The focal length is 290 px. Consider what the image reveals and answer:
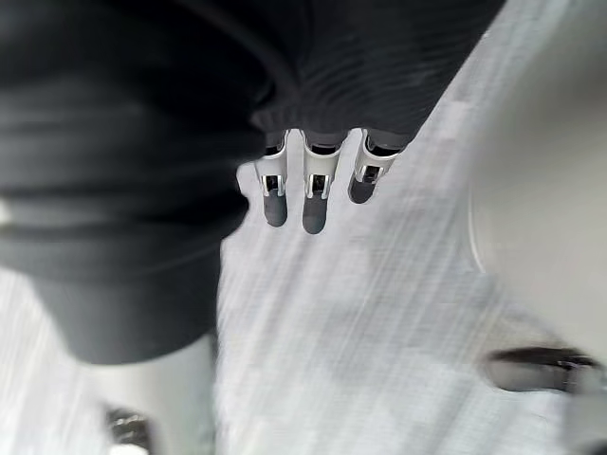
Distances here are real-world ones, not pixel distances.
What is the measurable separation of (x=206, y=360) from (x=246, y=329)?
2.315 feet

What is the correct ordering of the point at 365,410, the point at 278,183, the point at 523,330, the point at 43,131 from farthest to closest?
the point at 365,410
the point at 523,330
the point at 278,183
the point at 43,131

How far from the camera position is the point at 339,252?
623mm

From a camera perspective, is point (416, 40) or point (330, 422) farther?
point (330, 422)

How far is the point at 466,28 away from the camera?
0.198 feet

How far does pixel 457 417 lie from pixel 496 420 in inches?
2.39

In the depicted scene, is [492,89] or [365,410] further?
[365,410]

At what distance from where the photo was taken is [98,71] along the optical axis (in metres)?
0.037

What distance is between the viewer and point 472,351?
0.510 m

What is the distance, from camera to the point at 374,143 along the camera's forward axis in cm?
11.8

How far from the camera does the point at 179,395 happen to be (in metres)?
0.060

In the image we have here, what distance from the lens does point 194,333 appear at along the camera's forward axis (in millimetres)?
60

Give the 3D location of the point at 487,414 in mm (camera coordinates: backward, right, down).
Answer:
(-498, 337, 306)

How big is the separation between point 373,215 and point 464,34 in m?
0.547

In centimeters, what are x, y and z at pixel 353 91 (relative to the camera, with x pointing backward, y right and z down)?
(-7.1, 1.4, -3.7)

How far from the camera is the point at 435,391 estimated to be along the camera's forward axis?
531 mm

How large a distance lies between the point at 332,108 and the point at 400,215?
53.2cm

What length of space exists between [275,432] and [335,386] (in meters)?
0.205

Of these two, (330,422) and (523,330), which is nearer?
(523,330)

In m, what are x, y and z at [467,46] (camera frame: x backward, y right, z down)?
(-0.067, 0.041, -0.046)

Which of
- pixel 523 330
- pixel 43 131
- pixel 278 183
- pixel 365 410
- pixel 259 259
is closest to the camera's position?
pixel 43 131

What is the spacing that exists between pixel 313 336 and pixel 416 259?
279 millimetres

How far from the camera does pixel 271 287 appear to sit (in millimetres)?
699
